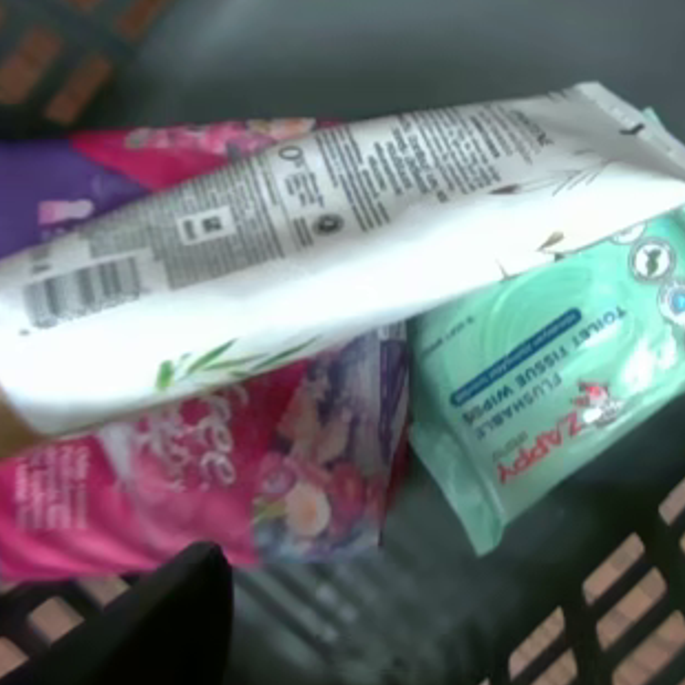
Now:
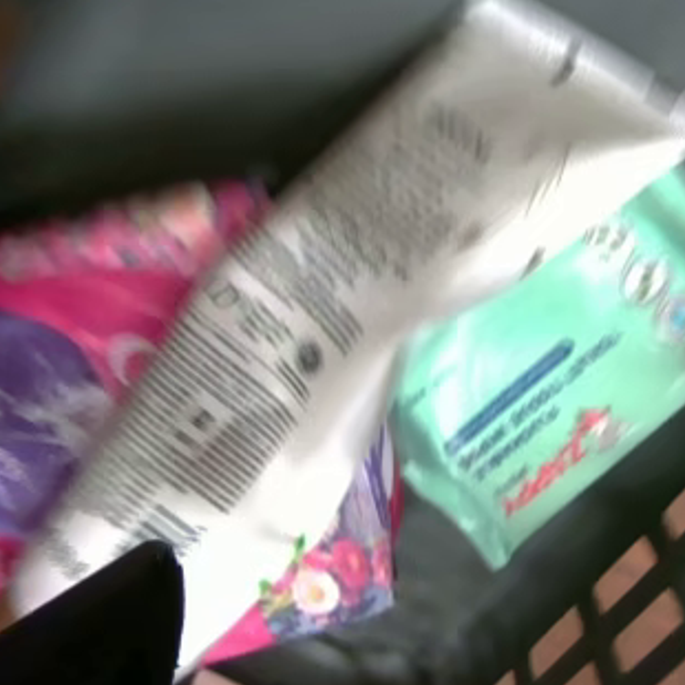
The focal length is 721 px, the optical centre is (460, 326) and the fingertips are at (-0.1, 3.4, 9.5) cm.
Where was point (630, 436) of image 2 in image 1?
[627, 418]
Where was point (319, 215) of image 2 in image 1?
[396, 138]
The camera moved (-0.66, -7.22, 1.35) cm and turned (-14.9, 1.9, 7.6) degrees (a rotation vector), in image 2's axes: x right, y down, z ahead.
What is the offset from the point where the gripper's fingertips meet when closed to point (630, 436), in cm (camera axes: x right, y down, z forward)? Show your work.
In image 1: (627, 418)
Lens distortion: small
With the camera's turn undone = (627, 418) rotated by (14.9, -1.9, -7.6) degrees = (601, 209)
Shift in y = 209 - 436 = -227 px
Pixels from centre = 209 - 326 = -117 px
Depth = (focal length × move down - pixels from centre × move ahead) / shift = (721 × (-7.22) - (-117) × 1.35) / (-227) = (-5205.62 - (-157.95)) / (-227) = -5047.67 / (-227) = 22.2 cm
Right of the camera = (x - centre x) × depth / focal length = (630 - 460) × 22.2 / 721 = 5.2 cm
Down from the camera = (y - centre y) × depth / focal length = (436 - 326) × 22.2 / 721 = 3.4 cm
Offset = (right, down, depth) - fingertips = (5.2, 3.4, 22.2) - (-0.1, 3.4, 9.5) = (5.3, 0.0, 12.7) cm
Between the fingers? no
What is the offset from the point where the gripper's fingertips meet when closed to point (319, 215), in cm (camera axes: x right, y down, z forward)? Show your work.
In image 1: (396, 138)
Lens distortion: small
With the camera's turn undone = (396, 138) rotated by (14.9, -1.9, -7.6) degrees = (323, -69)
Shift in y = -69 - 215 = -284 px
Pixels from centre = -69 - 326 = -395 px
Depth = (focal length × move down - pixels from centre × move ahead) / shift = (721 × (-7.22) - (-395) × 1.35) / (-284) = (-5205.62 - (-533.25)) / (-284) = -4672.37 / (-284) = 16.5 cm
Right of the camera = (x - centre x) × depth / focal length = (319 - 460) × 16.5 / 721 = -3.2 cm
Down from the camera = (y - centre y) × depth / focal length = (215 - 326) × 16.5 / 721 = -2.5 cm
Offset = (right, down, depth) - fingertips = (-3.2, -2.5, 16.5) - (-0.1, 3.4, 9.5) = (-3.1, -5.9, 7.0) cm
Between the fingers? no
